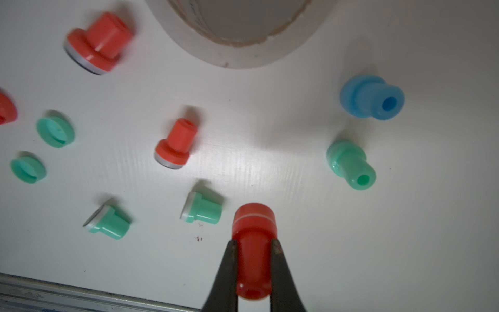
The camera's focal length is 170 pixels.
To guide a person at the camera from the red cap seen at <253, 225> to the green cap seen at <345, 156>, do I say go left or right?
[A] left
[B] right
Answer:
B
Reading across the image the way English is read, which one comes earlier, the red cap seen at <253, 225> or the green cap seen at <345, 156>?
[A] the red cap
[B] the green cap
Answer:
A
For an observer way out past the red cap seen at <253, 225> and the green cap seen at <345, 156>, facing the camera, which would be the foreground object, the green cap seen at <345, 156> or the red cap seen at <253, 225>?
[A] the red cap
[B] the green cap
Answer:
B
